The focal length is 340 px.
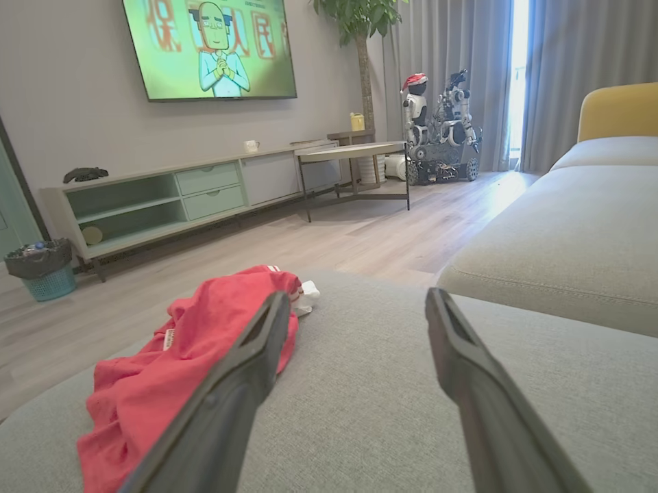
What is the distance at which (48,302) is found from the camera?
5.385 feet

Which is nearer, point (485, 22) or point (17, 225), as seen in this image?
point (17, 225)

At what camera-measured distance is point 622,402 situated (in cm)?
21.7

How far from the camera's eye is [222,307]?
0.35 meters

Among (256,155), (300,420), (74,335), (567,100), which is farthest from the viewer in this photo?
(567,100)

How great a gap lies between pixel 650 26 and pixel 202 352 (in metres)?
3.79

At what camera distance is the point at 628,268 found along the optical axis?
0.46 meters

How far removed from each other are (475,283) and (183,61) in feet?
7.83

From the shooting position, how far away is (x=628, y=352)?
27.6cm

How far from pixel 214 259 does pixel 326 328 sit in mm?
1645

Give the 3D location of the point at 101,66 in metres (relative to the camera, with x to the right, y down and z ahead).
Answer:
(-1.254, -0.994, 1.982)

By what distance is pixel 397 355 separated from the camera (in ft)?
1.03

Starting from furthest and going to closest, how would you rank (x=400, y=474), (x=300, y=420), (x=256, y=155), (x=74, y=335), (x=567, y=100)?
1. (x=567, y=100)
2. (x=256, y=155)
3. (x=74, y=335)
4. (x=300, y=420)
5. (x=400, y=474)

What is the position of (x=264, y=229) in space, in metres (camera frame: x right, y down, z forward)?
(-0.445, -0.118, 2.419)

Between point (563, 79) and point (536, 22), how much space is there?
21.98 inches

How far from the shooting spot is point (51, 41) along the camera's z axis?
1.81 meters

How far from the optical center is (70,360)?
3.733 feet

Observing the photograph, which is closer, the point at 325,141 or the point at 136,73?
the point at 136,73

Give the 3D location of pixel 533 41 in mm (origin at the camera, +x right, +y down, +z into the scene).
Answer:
(1822, -1834, 2972)

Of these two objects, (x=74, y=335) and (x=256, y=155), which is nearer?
(x=74, y=335)

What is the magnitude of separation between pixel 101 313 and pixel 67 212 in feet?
1.93

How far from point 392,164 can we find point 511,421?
12.301 ft

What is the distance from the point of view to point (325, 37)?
324.1 centimetres
